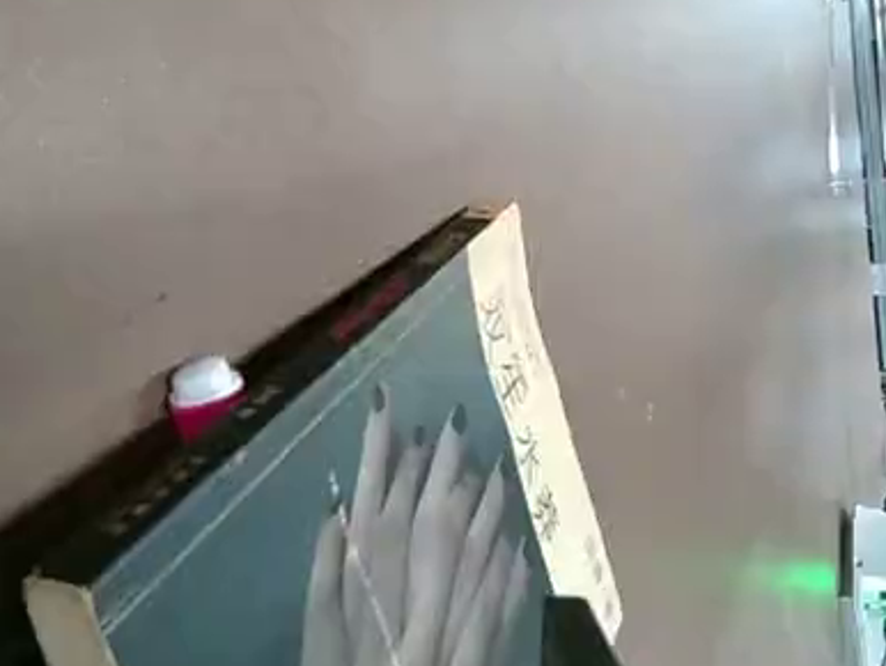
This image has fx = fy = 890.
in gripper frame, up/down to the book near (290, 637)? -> 0.005 m down
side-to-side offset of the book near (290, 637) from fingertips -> 0.005 m left
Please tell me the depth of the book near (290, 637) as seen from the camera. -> 0.160 m
